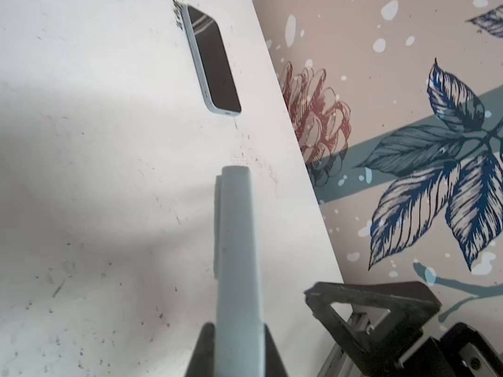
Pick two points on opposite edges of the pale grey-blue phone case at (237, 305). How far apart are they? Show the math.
True span ~ 1.1 cm
Edge pixels: (216, 305), (262, 305)
Span in pixels = 262 - 216 = 46 px
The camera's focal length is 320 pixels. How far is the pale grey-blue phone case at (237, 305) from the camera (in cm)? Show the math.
Depth = focal length * true span / span in pixels = 320 * 1.1 / 46 = 7.7 cm
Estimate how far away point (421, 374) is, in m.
0.192
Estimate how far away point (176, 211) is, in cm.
30.7
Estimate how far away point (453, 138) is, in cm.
53.8
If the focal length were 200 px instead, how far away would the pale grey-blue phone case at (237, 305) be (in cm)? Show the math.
Depth = focal length * true span / span in pixels = 200 * 1.1 / 46 = 4.8 cm
